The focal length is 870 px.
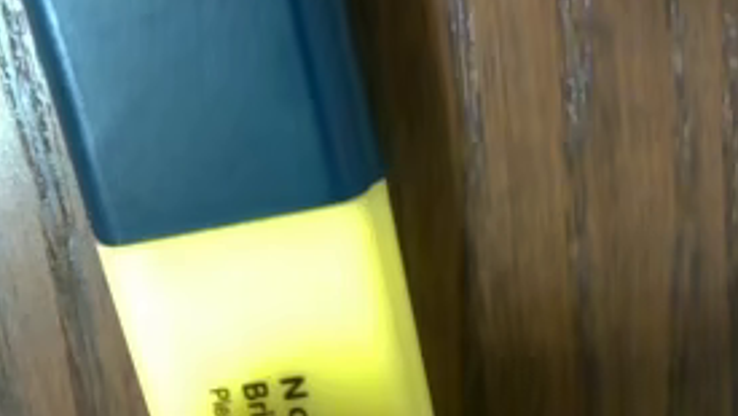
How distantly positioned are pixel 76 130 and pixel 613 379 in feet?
0.197

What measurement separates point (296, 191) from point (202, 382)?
0.018 metres

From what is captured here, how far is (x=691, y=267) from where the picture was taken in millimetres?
90

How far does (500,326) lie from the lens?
0.091 m

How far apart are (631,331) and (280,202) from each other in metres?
0.044

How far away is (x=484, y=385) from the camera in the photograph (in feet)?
0.305

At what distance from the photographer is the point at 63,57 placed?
0.218ft

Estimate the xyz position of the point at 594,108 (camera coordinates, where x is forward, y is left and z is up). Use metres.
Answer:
(0.085, -0.022, 0.010)

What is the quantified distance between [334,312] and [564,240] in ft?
0.096

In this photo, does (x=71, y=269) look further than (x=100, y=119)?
Yes

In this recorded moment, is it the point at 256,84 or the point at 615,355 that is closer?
the point at 256,84

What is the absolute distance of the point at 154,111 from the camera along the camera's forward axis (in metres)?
0.067

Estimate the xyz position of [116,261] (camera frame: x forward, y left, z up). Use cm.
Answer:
(7.1, 2.0, -0.4)

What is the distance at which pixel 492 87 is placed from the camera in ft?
0.278

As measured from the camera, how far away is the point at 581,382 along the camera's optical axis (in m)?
0.093

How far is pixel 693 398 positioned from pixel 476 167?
0.117ft

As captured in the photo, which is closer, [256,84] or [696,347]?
[256,84]

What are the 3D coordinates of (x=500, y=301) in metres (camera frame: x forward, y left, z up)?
(0.090, -0.014, -0.010)

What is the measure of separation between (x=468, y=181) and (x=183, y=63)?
0.107ft

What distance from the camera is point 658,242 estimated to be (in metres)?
0.089

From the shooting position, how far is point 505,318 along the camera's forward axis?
91 millimetres
